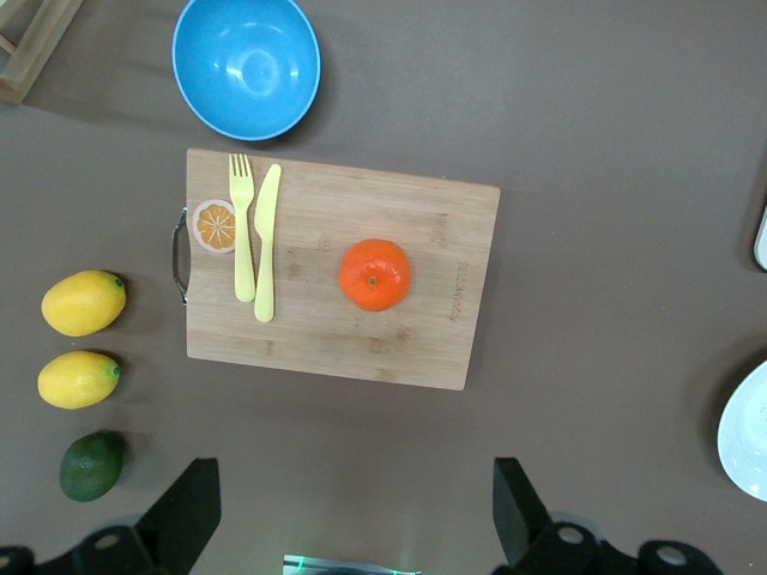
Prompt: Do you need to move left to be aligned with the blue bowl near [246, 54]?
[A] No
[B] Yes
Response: B

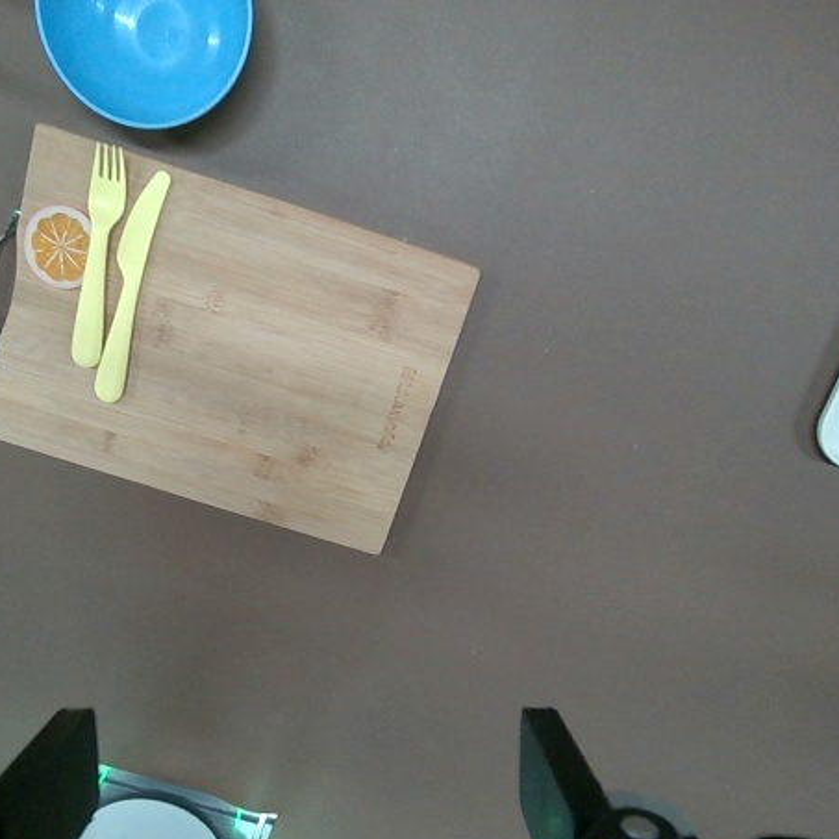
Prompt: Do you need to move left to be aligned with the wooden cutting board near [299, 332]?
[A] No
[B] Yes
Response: B

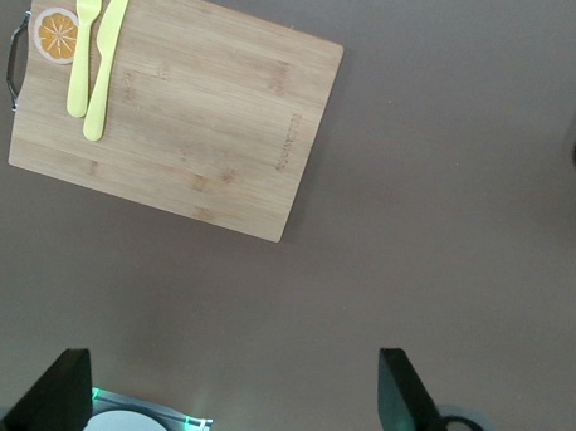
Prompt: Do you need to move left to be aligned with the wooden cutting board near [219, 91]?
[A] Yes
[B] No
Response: A

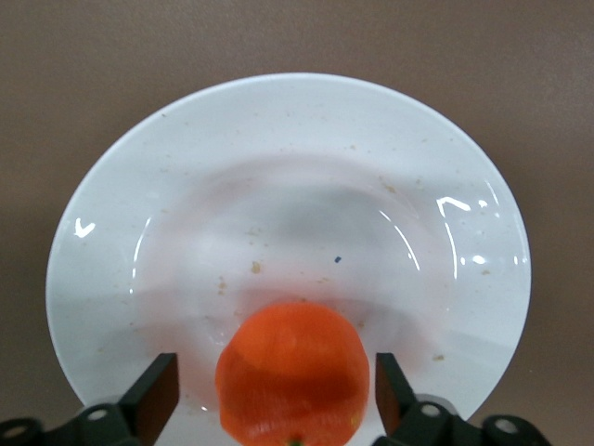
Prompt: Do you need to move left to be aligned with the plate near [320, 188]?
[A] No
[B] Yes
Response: A

